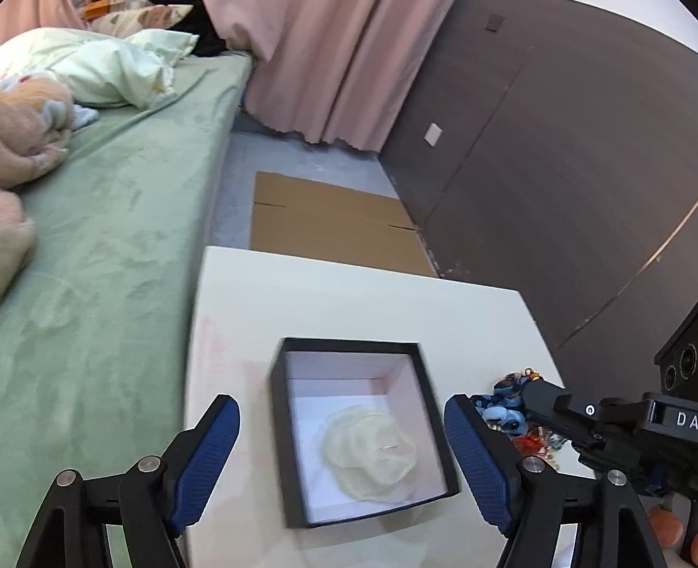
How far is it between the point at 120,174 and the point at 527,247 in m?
0.944

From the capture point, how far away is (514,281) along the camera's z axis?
0.850 meters

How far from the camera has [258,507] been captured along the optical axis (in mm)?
164

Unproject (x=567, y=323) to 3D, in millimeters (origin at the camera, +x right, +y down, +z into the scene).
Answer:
(550, 87, 664)

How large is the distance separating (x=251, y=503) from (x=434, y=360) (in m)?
0.218

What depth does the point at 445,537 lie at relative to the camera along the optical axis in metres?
0.184

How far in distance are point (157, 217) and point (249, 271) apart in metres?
0.134

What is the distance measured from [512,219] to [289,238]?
28.06 inches

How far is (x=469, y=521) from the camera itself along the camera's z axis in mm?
199

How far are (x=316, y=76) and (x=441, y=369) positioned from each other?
1466 mm

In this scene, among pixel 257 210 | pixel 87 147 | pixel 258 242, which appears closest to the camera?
pixel 87 147

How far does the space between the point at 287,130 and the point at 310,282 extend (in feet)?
4.771

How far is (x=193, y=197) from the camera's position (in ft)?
1.181

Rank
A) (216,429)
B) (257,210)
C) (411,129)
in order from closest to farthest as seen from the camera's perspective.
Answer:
(216,429)
(257,210)
(411,129)

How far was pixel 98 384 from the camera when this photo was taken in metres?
0.172

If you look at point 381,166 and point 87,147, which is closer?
point 87,147

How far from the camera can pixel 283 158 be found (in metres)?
1.424

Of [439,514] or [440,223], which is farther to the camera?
[440,223]

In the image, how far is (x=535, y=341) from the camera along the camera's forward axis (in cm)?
39.3

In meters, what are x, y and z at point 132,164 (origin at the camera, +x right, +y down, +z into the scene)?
(-0.299, -0.175, 0.351)

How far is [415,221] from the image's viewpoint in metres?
1.368

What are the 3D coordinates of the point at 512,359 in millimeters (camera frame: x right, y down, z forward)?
(203, 90, 352)

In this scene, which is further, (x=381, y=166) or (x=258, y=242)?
(x=381, y=166)
